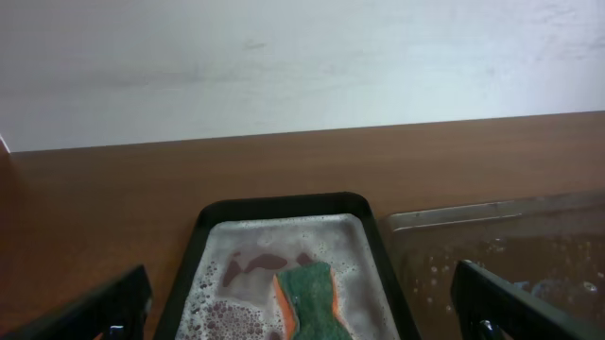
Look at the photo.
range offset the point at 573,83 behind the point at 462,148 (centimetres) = 8.3
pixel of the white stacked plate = Not visible.
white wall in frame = Yep.
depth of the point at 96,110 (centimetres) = 59.0
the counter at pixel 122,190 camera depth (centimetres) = 47.1
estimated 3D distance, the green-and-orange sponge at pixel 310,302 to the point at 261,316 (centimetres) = 4.5
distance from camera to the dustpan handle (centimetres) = Not in the image.
